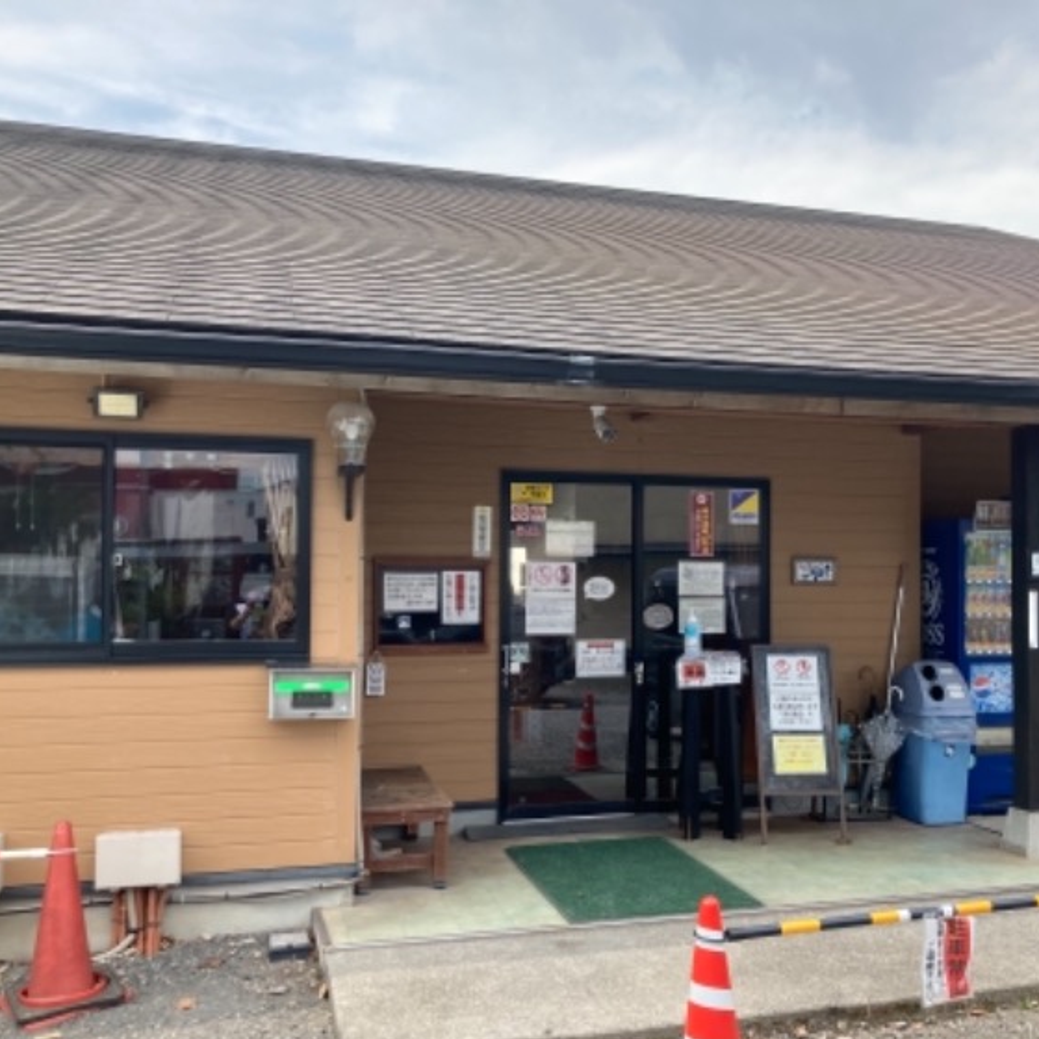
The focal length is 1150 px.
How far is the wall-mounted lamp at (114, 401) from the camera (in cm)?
531.6
